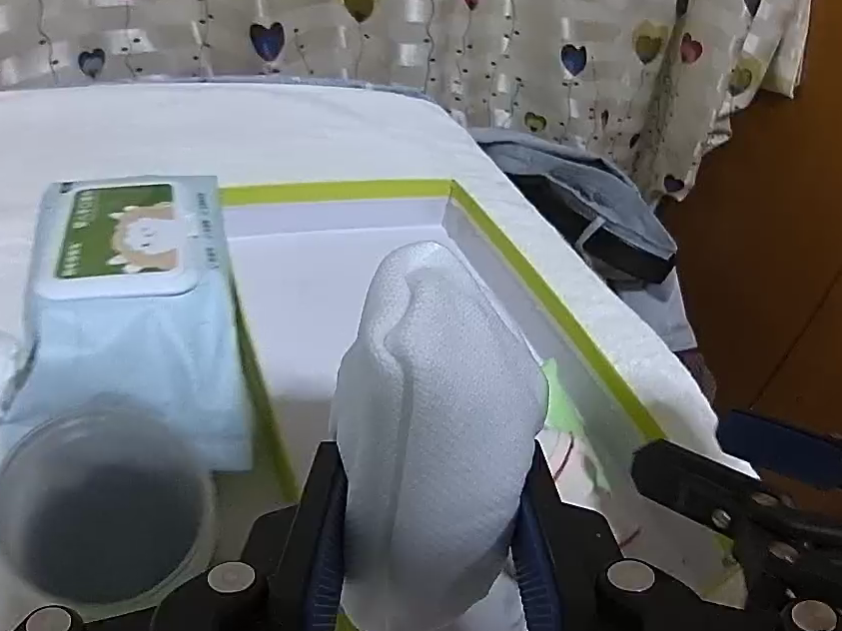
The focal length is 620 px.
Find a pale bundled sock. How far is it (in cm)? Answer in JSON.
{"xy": [437, 414], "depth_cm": 9.5}
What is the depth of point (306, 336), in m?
0.293
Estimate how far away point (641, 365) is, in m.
0.332
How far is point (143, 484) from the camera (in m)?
0.160
